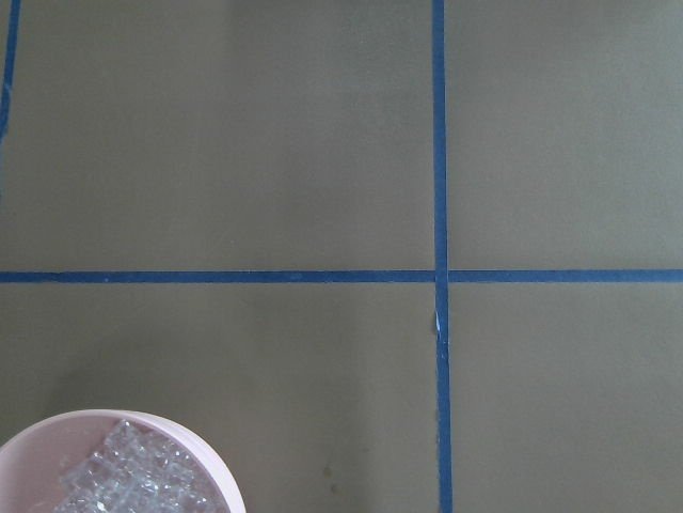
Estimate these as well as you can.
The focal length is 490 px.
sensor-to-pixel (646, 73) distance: 41.3 cm.
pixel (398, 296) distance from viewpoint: 41.1 cm.
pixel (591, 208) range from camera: 40.5 cm.
